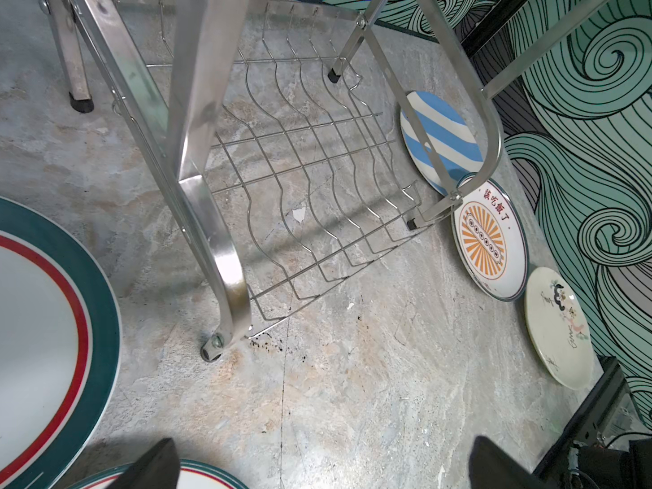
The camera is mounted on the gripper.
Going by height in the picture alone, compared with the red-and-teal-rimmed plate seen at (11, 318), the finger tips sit lower.
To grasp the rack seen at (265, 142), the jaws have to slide left.
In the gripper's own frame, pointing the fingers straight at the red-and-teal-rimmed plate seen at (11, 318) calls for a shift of 8 in left and 1 in down.
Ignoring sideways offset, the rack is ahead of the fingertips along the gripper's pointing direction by 12 in.
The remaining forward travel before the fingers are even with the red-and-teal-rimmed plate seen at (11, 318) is 4 in.
